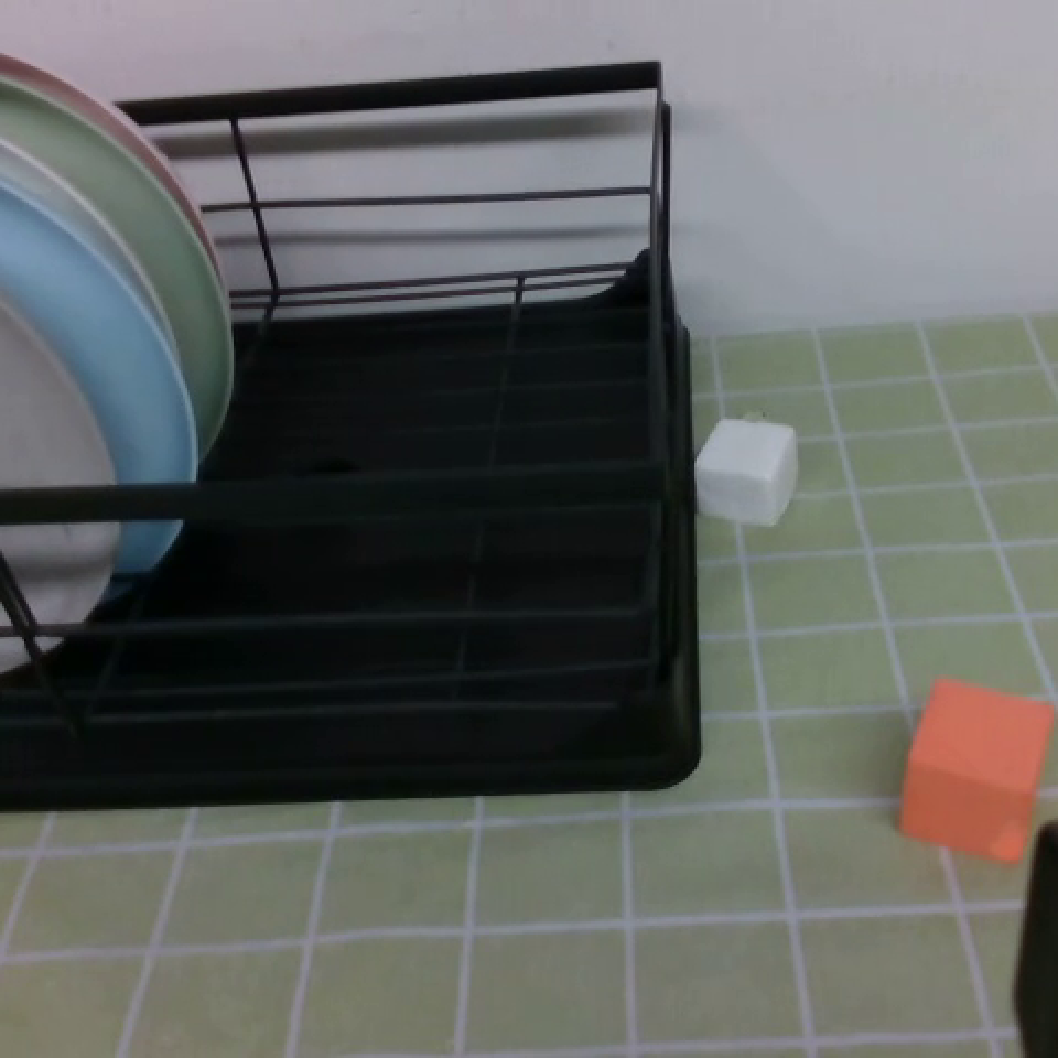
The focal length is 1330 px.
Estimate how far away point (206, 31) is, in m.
0.61
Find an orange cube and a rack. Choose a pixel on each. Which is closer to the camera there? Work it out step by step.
Orange cube: pixel (975, 763), depth ≈ 39.5 cm
Rack: pixel (400, 93), depth ≈ 60.1 cm
Compare the depths: 39.5 < 60.1
Answer: orange cube
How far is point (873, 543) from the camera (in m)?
0.52
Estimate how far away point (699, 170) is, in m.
0.63
